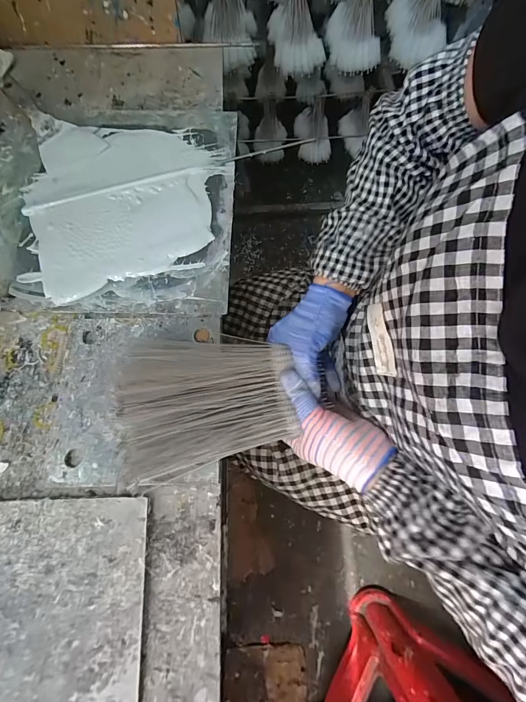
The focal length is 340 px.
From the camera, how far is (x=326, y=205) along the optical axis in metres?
1.18

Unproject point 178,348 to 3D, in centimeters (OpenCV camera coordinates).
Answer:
(-10.1, -1.0, 40.0)

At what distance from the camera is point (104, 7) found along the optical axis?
46.6 cm

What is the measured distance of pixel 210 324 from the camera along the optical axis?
0.43 meters

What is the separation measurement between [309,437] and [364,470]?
60mm

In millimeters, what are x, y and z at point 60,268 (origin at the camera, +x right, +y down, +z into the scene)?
(-272, -117, 432)

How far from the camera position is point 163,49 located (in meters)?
0.52

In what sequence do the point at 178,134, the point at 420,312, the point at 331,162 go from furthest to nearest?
1. the point at 331,162
2. the point at 178,134
3. the point at 420,312

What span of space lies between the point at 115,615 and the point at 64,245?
1.395 ft

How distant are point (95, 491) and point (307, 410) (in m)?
0.25

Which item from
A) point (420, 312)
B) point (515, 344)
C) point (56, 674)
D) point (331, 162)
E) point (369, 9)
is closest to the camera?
point (515, 344)

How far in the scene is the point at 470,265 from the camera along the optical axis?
21.2cm

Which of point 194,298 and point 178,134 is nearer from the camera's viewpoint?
point 194,298

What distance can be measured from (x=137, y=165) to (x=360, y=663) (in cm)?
106.8

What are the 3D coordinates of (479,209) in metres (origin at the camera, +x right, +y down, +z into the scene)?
(0.131, -0.090, 0.204)

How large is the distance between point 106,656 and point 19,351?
1.083 ft

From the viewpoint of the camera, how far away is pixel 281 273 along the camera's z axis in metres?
0.57

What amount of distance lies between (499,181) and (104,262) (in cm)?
42.9

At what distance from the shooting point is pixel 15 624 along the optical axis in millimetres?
356

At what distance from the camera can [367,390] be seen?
0.35 metres

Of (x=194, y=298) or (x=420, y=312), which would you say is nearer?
(x=420, y=312)

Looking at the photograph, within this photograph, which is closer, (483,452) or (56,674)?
(483,452)

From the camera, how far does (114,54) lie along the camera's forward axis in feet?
1.69
